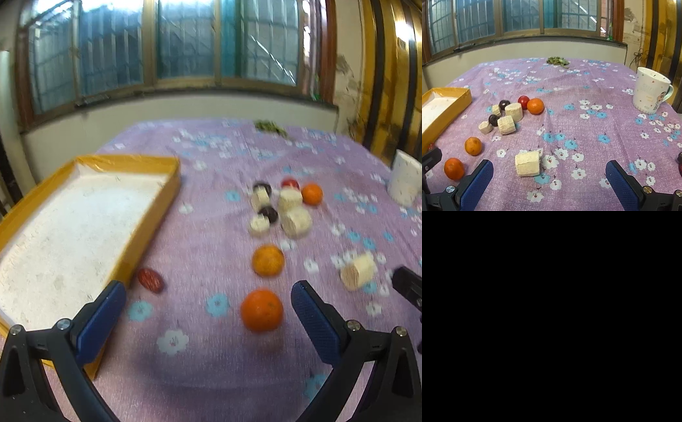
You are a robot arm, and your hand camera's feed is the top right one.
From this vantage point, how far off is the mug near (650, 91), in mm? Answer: Maybe 258 mm.
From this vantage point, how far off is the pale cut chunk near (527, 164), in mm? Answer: Maybe 155 mm.
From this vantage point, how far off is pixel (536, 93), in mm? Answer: Maybe 367 mm.
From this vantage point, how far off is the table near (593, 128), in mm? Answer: Maybe 247 mm.
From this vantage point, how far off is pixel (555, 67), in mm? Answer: Maybe 587 mm.
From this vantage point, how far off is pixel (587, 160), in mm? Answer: Maybe 187 mm.
